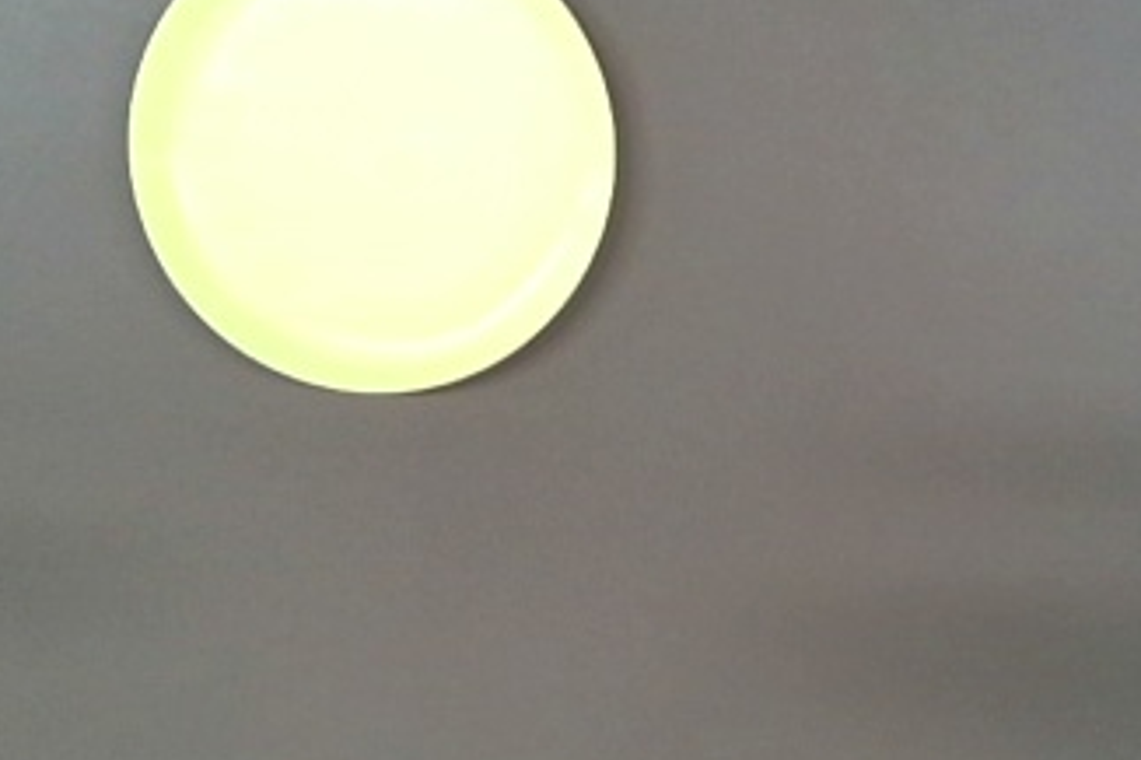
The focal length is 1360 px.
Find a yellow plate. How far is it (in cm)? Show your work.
Location: (372, 131)
Endpoints: (131, 148), (614, 148)
Size in pixels = 614 - 131 = 483 px
Real size ~ 18.5 cm
Distance from the camera = focal length * real size / size in pixels = 1360 * 18.5 / 483 = 52.1 cm
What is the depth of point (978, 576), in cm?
56.4
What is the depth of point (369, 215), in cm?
53.3
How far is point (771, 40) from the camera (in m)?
0.529
